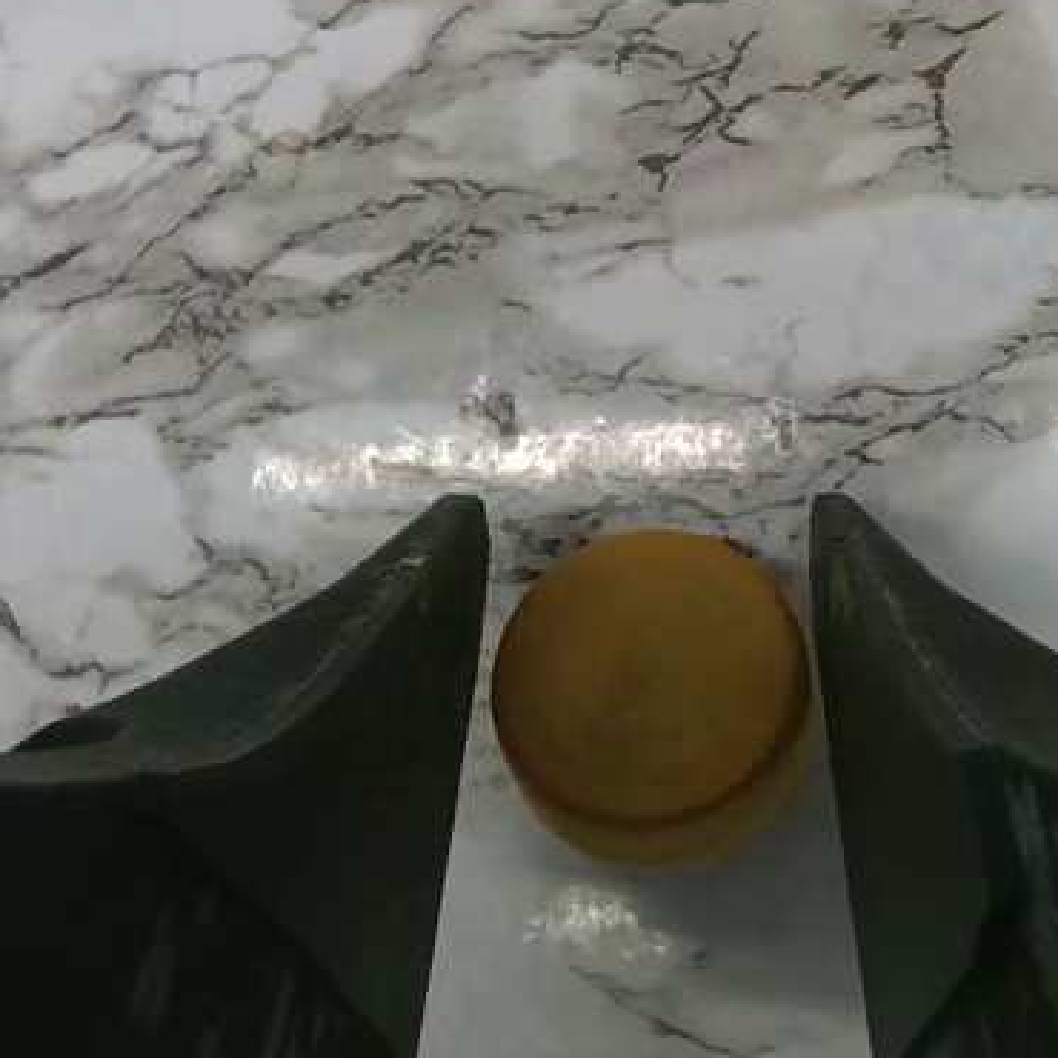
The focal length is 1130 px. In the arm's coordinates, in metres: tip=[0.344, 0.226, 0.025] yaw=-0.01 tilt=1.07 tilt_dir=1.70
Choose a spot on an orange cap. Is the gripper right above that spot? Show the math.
Orange cap: pixel (650, 690)
Where the gripper would land: (645, 529)
Gap right in the picture ≈ 0.004 m
Gap up in the picture ≈ -0.020 m
Picture right, in the arm's axes = (cos(yaw), sin(yaw)) = (cos(-0.01), sin(-0.01)) = (1.000, -0.010)
Picture up, in the arm's axes = (-sin(yaw), cos(yaw)) = (0.010, 1.000)
Move = gap right × picture right + gap up × picture up = 0.004 × (1.000, -0.010) + (-0.020) × (0.010, 1.000) = (0.004, -0.020) m
Target = tip + move = (0.344, 0.226) + (0.004, -0.020) = (0.348, 0.206) m
Length of the move = √(0.004² + (-0.020)²) = 0.02040 m
Lined up (within 0.02 m)? 0.02040 ≥ 0.02, so no
